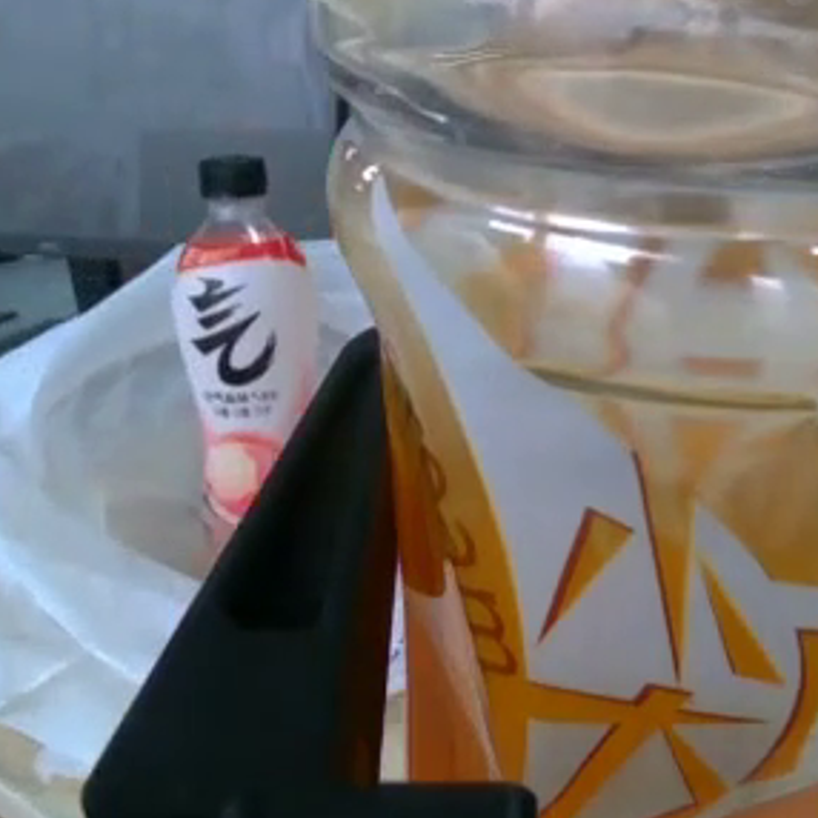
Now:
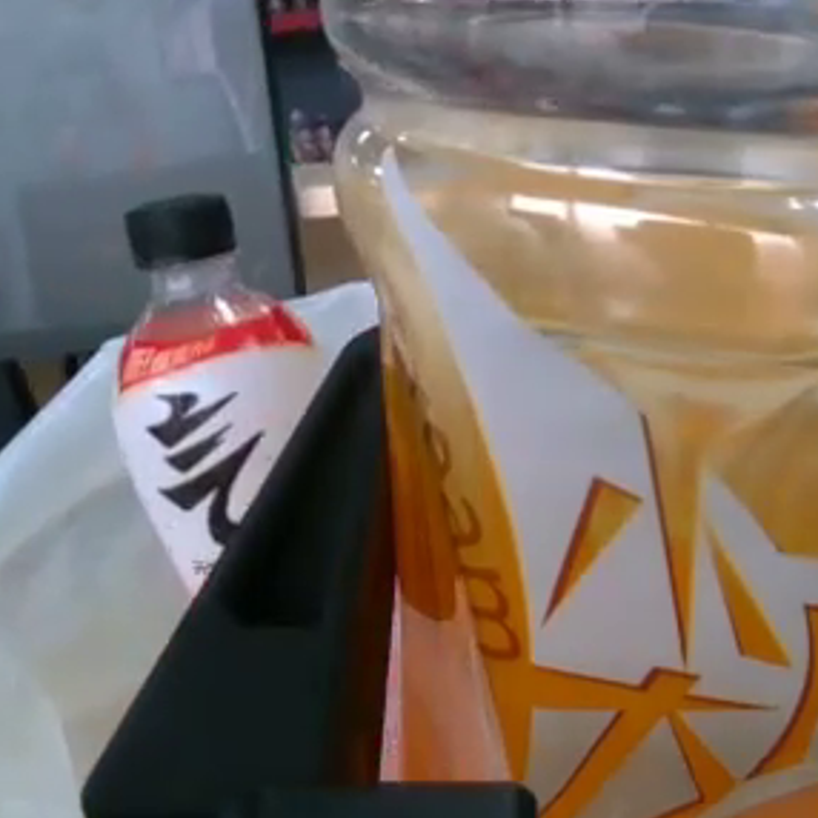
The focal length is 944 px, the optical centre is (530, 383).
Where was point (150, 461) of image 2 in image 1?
[187, 320]
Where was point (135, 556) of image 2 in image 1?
[174, 404]
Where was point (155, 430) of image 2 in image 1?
[193, 299]
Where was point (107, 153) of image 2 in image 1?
[211, 114]
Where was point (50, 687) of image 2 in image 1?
[102, 471]
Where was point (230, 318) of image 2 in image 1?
[254, 238]
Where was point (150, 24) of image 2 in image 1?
[258, 21]
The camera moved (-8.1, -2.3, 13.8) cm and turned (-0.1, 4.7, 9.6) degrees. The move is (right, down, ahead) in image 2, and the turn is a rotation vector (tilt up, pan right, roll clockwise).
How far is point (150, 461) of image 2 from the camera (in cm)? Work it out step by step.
In image 1: (187, 320)
Lens distortion: small
Corrected for the turn = (187, 320) rotated by (0.1, -4.7, -9.6) degrees = (91, 383)
Shift in y = 383 - 461 = -78 px
Pixels from centre = 383 - 383 = 0 px
Depth = (focal length * move down - pixels from centre * move ahead) / shift = (944 * (-2.3) - 0 * 13.8) / (-78) = (-2171.2 - 0) / (-78) = -2171.2 / (-78) = 27.8 cm
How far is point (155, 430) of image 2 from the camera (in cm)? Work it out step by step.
In image 1: (193, 299)
Lens distortion: small
Corrected for the turn = (193, 299) rotated by (0.1, -4.7, -9.6) degrees = (93, 360)
Shift in y = 360 - 430 = -70 px
Pixels from centre = 360 - 383 = -23 px
Depth = (focal length * move down - pixels from centre * move ahead) / shift = (944 * (-2.3) - (-23) * 13.8) / (-70) = (-2171.2 - (-317.4)) / (-70) = -1853.8 / (-70) = 26.5 cm
